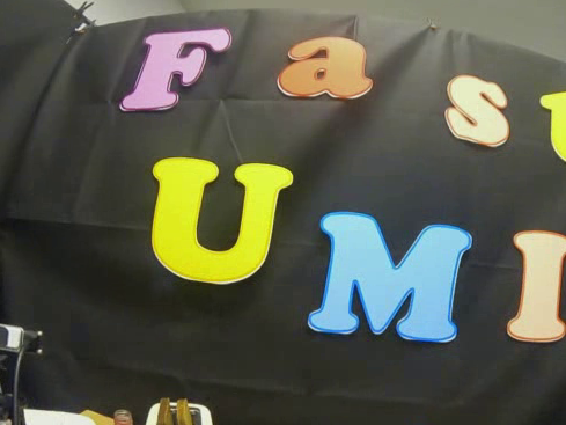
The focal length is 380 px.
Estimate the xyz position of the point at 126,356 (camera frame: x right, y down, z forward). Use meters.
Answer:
(-0.382, 0.365, 0.766)

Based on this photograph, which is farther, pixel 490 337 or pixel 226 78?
pixel 226 78

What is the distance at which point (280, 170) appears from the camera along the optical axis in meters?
0.82

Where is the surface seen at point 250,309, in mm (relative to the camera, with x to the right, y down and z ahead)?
(-72, 234, 769)

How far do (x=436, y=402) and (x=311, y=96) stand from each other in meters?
0.87

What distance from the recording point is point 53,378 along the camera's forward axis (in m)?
0.76

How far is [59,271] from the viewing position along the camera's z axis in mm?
815

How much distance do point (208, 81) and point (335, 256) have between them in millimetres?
591

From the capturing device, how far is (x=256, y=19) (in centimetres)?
94.1

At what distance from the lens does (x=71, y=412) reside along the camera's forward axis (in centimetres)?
74.3

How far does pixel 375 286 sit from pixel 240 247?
30.5 centimetres

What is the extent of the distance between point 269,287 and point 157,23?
3.120ft

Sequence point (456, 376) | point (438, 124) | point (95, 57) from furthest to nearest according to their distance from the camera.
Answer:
point (95, 57) > point (438, 124) > point (456, 376)

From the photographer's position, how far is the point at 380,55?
0.89 metres

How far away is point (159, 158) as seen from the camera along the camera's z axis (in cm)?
85.2

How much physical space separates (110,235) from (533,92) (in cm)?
120.4

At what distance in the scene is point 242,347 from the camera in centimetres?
75.3

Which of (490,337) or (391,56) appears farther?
(391,56)

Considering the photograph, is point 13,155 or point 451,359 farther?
point 13,155

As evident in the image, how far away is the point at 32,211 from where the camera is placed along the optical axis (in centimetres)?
85.4

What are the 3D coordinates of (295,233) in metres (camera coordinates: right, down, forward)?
(0.027, 0.050, 0.795)

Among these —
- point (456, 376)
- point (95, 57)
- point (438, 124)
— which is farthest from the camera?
point (95, 57)

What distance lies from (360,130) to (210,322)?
598 mm
